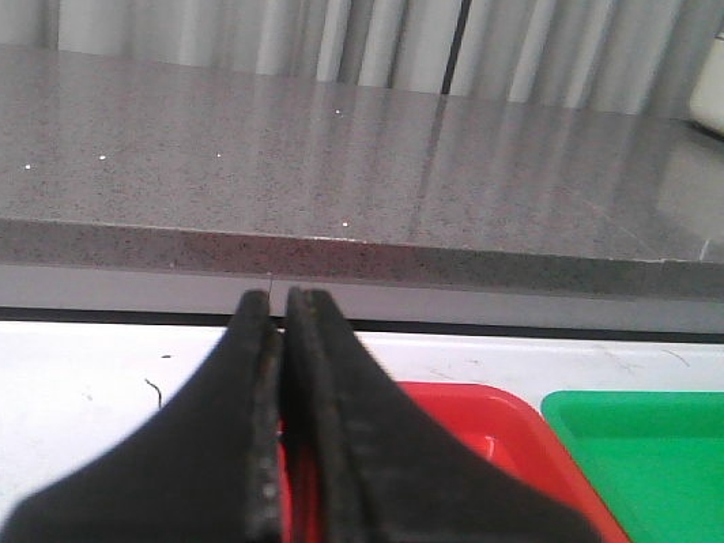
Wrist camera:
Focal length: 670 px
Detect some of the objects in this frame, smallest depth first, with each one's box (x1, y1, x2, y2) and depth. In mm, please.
1. red plastic tray: [399, 382, 630, 543]; 503 mm
2. green plastic tray: [542, 391, 724, 543]; 510 mm

